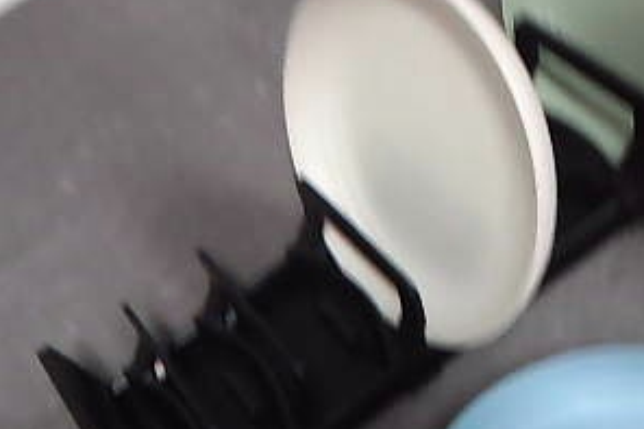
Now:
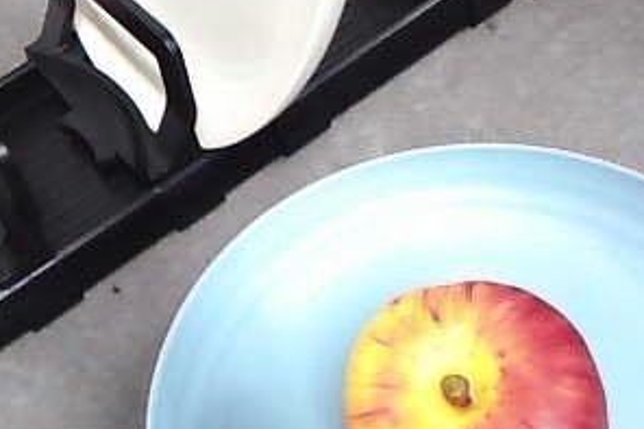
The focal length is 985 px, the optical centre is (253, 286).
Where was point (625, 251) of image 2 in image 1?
out of view
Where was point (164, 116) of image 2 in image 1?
[400, 323]
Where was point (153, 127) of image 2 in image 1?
[391, 326]
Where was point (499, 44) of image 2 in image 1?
out of view
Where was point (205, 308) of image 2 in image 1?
out of view
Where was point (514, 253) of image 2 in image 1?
out of view
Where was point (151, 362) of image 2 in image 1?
out of view
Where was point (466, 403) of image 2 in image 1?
out of view
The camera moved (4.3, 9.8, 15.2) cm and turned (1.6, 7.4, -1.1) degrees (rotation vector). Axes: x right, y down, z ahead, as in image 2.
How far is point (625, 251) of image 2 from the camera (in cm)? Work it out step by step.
Match in image 1: out of view, so can't triangulate
Depth by eye ≈ 33.2 cm
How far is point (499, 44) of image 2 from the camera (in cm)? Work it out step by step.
Match in image 1: out of view, so can't triangulate
Depth by eye ≈ 41.2 cm
